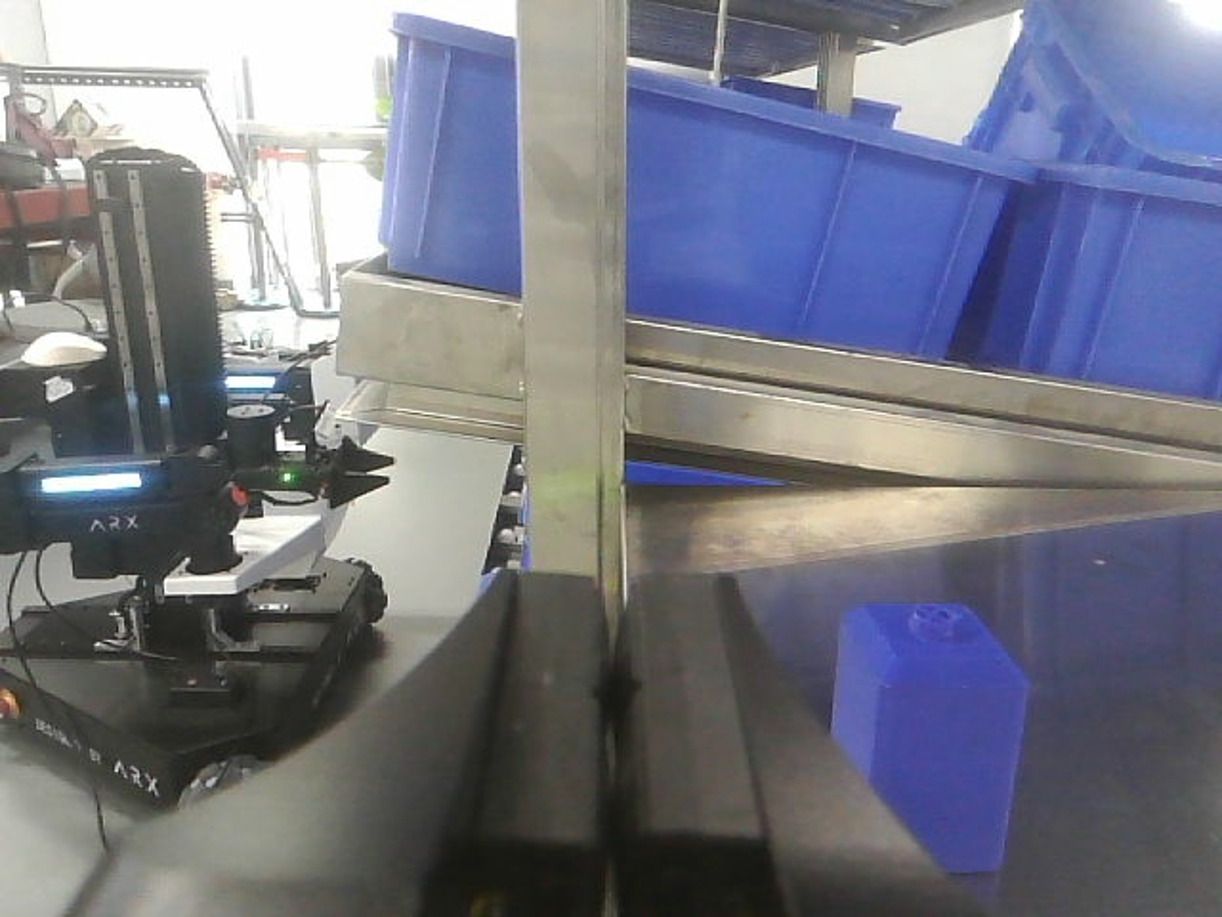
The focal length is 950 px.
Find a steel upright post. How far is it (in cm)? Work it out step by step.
Pixel: (573, 285)
Endpoints: (522, 320), (623, 320)
Span in the image = 623 − 522 = 101 px
Real span ≈ 6.1 cm
Distance from the camera = focal length × real span / span in the image = 950 × 6.1 / 101 = 57.4 cm
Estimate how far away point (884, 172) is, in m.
0.678
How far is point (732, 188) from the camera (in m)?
0.670
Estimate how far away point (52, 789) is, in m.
1.459
